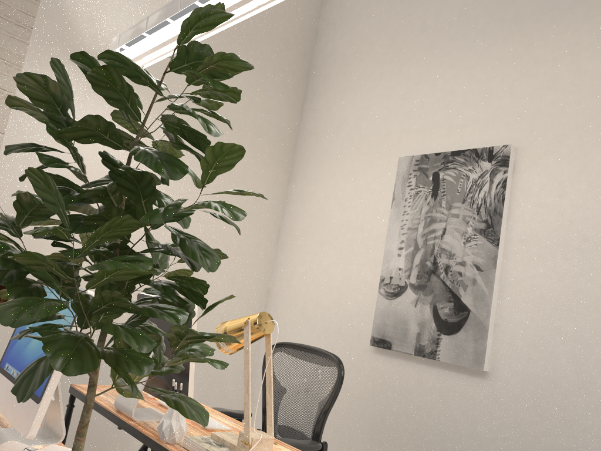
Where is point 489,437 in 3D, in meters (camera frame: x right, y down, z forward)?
(0.92, 0.99, 2.53)

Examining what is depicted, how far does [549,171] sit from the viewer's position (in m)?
2.62

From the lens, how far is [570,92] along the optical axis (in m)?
2.63

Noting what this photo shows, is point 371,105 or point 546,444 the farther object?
point 371,105

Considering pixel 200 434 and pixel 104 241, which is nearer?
pixel 104 241

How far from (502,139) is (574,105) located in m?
0.39

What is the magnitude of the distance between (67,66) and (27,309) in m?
2.72

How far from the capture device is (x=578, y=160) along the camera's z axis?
2.52 meters

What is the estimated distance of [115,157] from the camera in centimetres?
316

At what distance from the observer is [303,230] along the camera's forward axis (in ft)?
12.6

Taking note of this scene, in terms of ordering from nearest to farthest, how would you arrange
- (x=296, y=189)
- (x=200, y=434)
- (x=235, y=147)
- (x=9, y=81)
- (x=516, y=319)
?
(x=235, y=147), (x=200, y=434), (x=516, y=319), (x=9, y=81), (x=296, y=189)

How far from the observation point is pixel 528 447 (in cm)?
239

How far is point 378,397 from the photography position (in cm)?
304

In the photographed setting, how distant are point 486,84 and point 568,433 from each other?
188 cm

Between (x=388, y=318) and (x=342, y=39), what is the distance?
223 centimetres

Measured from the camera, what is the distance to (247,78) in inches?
150

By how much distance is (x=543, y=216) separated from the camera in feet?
8.48

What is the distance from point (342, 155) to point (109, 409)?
2.32 meters

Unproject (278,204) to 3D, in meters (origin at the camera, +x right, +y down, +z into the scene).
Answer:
(-0.17, -0.22, 4.03)

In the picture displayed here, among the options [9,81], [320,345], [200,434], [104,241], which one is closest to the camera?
[104,241]

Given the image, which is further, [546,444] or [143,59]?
[143,59]

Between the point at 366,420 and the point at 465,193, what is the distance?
1.44m

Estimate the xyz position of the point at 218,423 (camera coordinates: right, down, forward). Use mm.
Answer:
(-343, 796, 2180)
